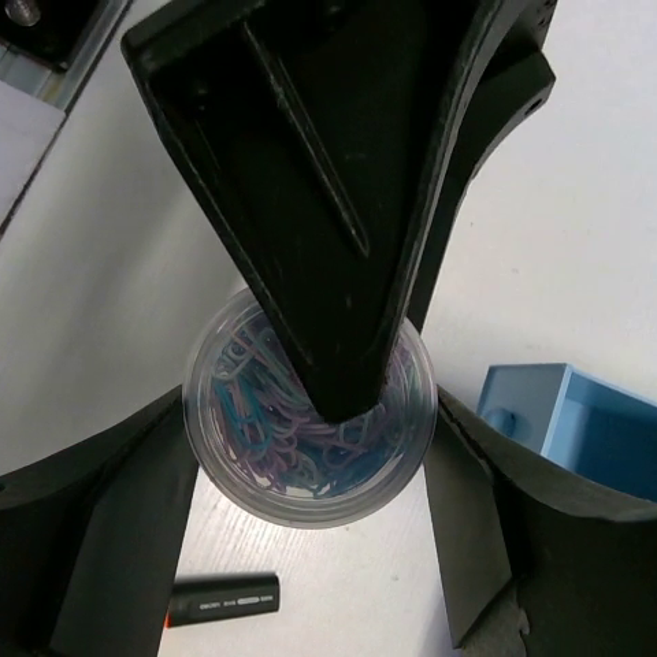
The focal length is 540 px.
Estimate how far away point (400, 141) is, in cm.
10.5
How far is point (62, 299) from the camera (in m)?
0.35
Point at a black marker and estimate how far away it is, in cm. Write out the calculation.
Position in the image: (219, 602)
Edge pixels: (217, 576), (224, 619)
Apparent span = √((224 - 217)² + (619 - 576)²) = 44 px
Actual span ≈ 2.7 cm
Distance = focal length · actual span / apparent span = 540 · 2.7 / 44 = 33.1 cm
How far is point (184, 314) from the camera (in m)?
0.37
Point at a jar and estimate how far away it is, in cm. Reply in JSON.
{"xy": [251, 438], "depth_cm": 12.4}
